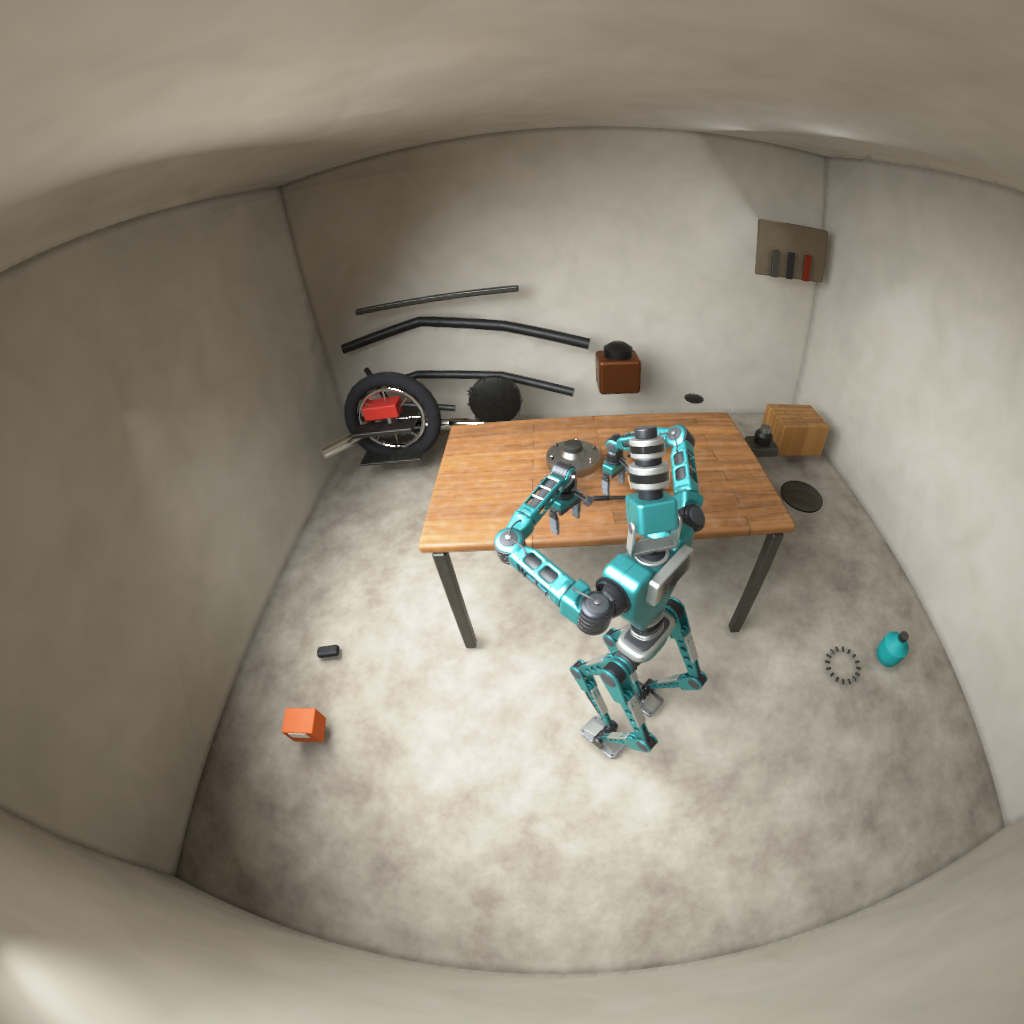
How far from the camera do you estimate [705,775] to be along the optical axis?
1.601m

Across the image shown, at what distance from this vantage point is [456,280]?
3.121 m

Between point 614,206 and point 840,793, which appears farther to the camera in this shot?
point 614,206

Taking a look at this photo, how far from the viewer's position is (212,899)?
3.738 ft

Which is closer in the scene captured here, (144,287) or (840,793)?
(840,793)

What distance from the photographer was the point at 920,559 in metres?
1.992

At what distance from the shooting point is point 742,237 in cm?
267.7

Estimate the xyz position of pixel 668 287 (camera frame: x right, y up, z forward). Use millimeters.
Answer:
(1248, 1790, 3051)

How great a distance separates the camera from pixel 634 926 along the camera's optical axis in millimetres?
1149

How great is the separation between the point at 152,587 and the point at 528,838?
2122 millimetres

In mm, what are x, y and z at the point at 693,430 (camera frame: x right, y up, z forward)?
(959, 431, 2169)

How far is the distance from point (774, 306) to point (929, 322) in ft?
5.027

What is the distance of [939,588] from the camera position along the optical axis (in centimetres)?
179.0

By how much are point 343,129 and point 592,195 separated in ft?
6.307

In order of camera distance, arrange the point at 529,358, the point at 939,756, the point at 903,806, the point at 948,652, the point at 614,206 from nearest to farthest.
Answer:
1. the point at 903,806
2. the point at 939,756
3. the point at 948,652
4. the point at 614,206
5. the point at 529,358

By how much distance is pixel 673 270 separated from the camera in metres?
2.951

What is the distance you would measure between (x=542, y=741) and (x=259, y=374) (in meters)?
2.884

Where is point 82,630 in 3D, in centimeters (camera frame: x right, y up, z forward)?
(-183.6, -50.6, 119.4)

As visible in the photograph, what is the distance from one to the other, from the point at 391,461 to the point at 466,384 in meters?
1.002

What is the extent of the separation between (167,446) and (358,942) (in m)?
2.548

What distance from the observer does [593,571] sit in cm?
258.4

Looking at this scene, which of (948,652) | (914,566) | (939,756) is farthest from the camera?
(914,566)

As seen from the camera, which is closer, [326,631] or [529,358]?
[326,631]
